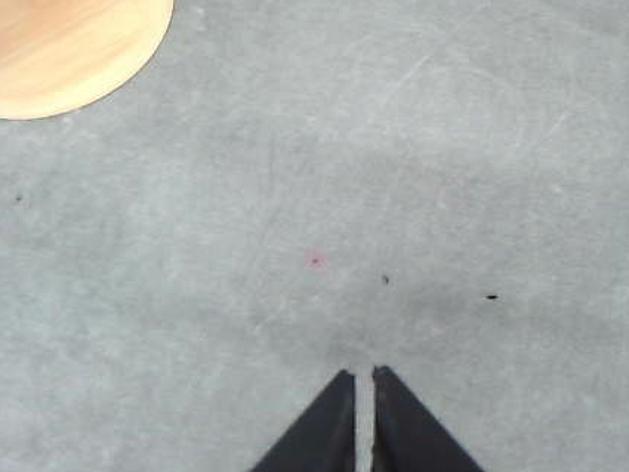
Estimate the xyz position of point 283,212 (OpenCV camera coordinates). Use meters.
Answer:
(-0.016, -0.012, 0.350)

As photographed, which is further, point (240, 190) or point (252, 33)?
point (252, 33)

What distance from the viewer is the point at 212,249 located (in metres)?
0.346

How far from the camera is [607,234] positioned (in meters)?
0.332

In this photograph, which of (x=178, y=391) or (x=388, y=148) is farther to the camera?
(x=388, y=148)

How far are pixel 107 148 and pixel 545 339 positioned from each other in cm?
24.9

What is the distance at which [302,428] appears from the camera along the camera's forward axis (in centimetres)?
9.9

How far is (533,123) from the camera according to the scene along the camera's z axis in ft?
1.173

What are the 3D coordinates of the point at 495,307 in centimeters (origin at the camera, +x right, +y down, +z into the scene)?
(8.9, 3.5, 32.4)

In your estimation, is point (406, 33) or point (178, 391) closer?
point (178, 391)

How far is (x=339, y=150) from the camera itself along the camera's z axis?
36.0 centimetres

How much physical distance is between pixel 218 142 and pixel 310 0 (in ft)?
0.346

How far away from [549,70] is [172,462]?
283mm

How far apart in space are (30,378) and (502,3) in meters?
0.323

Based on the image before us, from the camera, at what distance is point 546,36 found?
0.377 meters

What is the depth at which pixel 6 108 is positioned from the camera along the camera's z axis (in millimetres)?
377

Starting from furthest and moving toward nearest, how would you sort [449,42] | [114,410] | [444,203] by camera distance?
[449,42] > [444,203] > [114,410]

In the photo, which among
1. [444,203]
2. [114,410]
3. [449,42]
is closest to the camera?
[114,410]

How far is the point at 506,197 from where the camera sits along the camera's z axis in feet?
1.126

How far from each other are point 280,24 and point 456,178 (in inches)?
5.48

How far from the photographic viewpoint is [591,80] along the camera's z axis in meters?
0.364

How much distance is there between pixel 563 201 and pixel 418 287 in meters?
0.090

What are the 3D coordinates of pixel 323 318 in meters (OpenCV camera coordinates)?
(0.004, 0.041, 0.328)
